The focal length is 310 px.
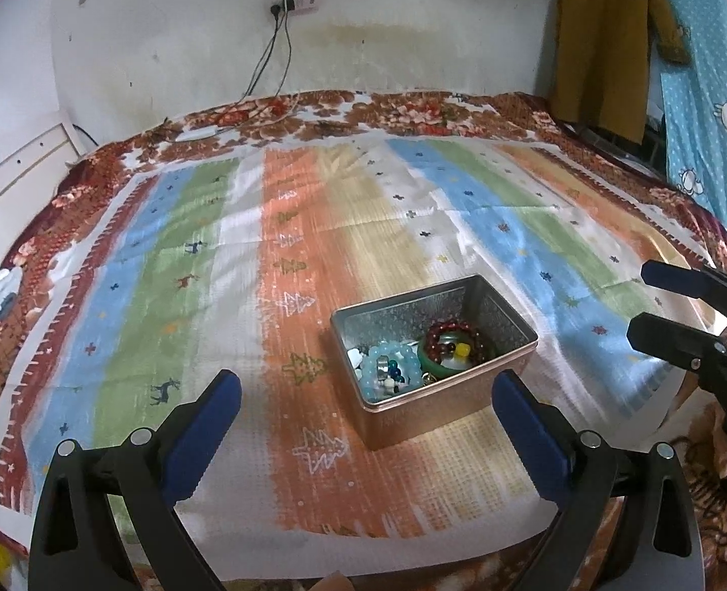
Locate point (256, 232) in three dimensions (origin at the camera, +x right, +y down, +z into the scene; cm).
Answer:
(-15.9, -9.2, 43.6)

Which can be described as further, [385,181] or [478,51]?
[478,51]

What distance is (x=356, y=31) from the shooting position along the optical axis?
31.81 inches

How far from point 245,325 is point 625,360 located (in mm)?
421

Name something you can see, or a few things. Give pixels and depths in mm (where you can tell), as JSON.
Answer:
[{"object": "striped cloth", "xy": [279, 267], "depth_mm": 376}, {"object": "floral blanket", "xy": [411, 114], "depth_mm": 895}, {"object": "open metal tin", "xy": [507, 315], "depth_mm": 236}, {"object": "green bangle", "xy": [427, 362]}, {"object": "wall socket", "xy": [289, 3]}, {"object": "pale blue bead bracelet", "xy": [390, 363]}]

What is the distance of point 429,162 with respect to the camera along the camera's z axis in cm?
64.1

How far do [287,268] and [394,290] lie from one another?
0.441 feet

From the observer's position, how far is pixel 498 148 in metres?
0.778

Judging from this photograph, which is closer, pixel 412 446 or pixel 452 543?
pixel 452 543

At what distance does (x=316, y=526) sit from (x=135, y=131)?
1.308 meters

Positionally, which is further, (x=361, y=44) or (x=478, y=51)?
(x=478, y=51)

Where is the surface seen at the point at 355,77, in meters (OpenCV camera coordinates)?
(-0.032, -0.796, 0.939)

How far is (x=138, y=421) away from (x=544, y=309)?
17.46 inches

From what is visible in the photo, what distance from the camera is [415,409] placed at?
7.47 inches

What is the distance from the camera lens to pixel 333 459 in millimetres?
208

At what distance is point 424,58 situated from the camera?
3.029 feet

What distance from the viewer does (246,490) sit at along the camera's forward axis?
7.16 inches

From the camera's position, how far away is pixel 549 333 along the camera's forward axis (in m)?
0.296
